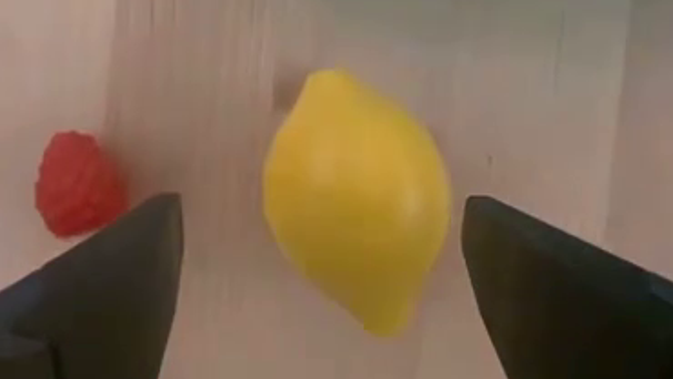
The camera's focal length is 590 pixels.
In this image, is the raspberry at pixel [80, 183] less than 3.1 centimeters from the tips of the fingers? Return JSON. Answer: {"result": false}
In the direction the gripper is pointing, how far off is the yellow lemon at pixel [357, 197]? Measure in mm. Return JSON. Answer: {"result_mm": 14}
